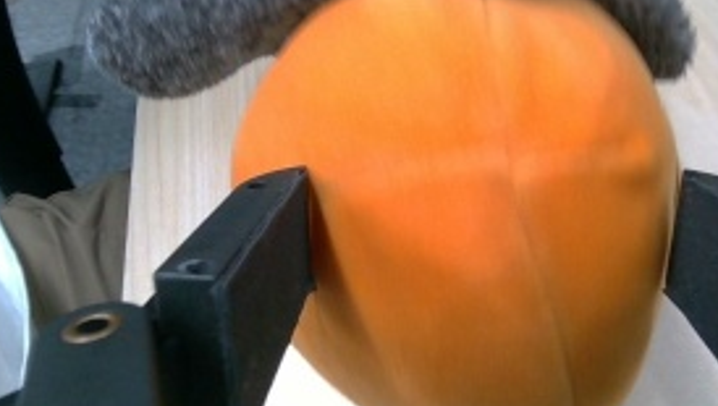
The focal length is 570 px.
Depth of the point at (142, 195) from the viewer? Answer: about 266 mm
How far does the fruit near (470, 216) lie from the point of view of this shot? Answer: about 85 mm
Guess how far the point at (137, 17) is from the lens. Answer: about 133 mm
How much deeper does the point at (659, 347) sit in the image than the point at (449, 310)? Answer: about 99 mm
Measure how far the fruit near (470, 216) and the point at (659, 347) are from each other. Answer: about 142 mm
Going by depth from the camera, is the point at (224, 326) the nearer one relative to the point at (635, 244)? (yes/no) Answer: yes
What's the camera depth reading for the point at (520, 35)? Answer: about 101 mm
